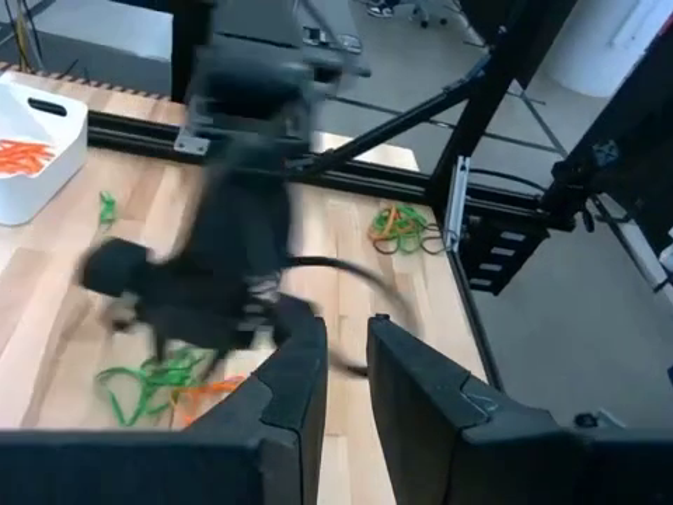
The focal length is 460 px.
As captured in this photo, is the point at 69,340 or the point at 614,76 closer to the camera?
the point at 69,340

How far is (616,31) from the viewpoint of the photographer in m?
3.935

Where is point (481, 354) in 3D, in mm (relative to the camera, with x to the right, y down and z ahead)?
(187, 132, 599)

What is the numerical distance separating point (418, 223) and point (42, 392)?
1.854ft

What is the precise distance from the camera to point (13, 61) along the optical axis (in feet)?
7.754

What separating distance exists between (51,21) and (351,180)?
3.060m

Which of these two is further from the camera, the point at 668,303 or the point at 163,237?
the point at 668,303

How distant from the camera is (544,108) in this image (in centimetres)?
386.4

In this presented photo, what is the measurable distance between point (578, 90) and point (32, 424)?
4932 millimetres

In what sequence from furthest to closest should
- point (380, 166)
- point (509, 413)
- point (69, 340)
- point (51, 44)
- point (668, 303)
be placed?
point (51, 44)
point (668, 303)
point (380, 166)
point (69, 340)
point (509, 413)

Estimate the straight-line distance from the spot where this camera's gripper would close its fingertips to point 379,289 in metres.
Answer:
0.527

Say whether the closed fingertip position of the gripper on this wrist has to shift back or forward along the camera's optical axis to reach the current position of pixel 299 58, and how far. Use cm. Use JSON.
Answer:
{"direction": "forward", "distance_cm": 19.1}

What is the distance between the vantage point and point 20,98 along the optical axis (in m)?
0.615

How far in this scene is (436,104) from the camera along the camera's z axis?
682 mm

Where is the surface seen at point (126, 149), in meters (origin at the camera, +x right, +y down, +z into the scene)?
(-0.330, -0.162, 0.694)

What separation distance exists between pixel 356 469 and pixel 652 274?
2603mm

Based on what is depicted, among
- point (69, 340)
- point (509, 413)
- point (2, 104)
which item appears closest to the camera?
point (509, 413)

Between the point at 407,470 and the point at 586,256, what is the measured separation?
275.3 centimetres

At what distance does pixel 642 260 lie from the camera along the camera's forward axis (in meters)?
2.563

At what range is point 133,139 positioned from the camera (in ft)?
2.294

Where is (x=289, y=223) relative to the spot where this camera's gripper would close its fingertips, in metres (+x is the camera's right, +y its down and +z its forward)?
(-0.030, -0.037, 0.151)

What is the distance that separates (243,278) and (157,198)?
0.435m

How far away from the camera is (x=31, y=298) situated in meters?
0.473

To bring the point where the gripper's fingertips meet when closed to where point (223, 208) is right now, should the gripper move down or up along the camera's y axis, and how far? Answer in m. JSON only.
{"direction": "up", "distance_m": 0.044}

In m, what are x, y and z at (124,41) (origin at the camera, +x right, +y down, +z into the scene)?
(-1.373, -1.364, 2.839)

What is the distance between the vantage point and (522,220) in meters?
0.846

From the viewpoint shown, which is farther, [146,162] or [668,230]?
[668,230]
